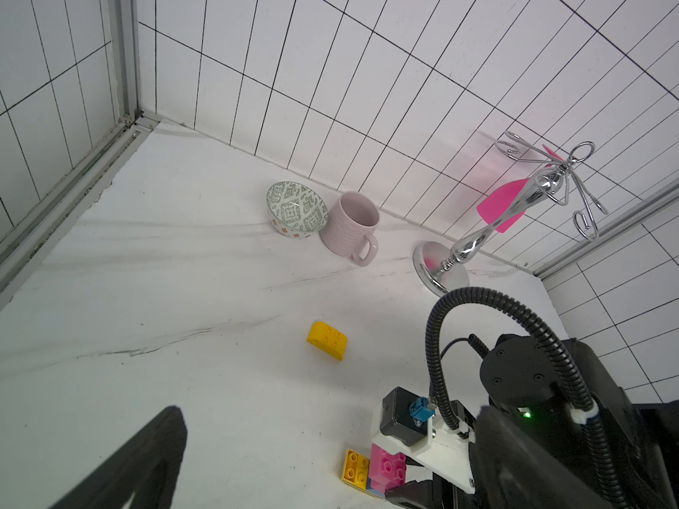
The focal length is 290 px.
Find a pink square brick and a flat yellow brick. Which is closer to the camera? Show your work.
Pink square brick: at (387, 469), depth ≈ 30.0 cm
Flat yellow brick: at (355, 469), depth ≈ 35.3 cm
Comparison: 30.0 < 35.3
Closer to the camera: pink square brick
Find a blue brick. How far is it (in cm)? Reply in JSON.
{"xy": [377, 493], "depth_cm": 32.4}
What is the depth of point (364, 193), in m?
0.700
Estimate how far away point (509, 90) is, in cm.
53.7
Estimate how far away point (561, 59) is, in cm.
50.1
